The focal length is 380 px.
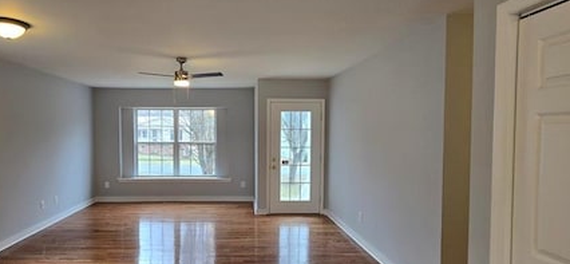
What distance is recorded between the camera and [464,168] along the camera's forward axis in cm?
301

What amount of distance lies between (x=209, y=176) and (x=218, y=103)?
1.46 meters

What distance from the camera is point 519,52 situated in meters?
1.77

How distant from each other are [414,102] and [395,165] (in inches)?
26.5

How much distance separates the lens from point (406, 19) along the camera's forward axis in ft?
10.1

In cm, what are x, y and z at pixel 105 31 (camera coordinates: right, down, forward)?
(-152, -85, 311)

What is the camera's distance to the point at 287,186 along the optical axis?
6.36 meters

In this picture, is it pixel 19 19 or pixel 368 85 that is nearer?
pixel 19 19

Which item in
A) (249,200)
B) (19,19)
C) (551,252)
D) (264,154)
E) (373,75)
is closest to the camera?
(551,252)

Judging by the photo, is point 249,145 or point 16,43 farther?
point 249,145

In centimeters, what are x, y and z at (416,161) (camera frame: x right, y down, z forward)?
(109, 26, 339)

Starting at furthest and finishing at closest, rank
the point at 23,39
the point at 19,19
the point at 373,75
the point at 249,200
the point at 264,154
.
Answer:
the point at 249,200
the point at 264,154
the point at 373,75
the point at 23,39
the point at 19,19

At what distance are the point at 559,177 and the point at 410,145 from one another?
1.94 metres

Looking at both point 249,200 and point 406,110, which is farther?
point 249,200

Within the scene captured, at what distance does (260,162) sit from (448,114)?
3.74 m

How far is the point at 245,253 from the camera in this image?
4.20 m

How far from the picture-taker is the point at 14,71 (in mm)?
4345

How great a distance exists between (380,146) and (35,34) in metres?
3.48

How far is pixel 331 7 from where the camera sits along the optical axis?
272cm

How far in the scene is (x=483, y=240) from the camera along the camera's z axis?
6.33ft

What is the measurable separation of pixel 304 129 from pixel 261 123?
0.72 meters

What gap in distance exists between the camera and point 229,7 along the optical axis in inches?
104

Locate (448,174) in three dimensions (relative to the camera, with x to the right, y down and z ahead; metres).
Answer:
(1.20, 0.33, 2.99)
